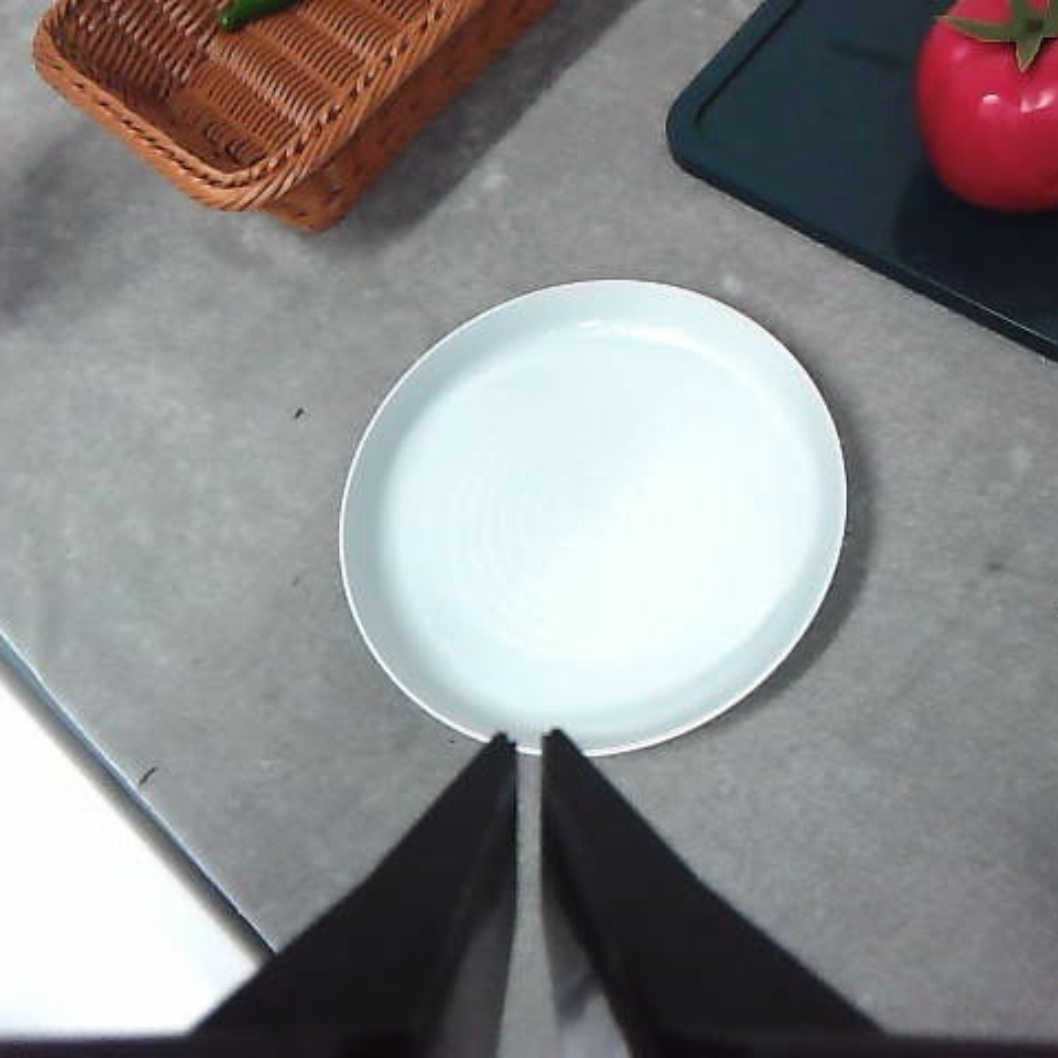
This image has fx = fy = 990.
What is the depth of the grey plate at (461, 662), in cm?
36.5
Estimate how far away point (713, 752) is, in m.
0.33
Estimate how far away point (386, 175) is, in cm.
46.1
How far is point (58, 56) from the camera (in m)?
0.46
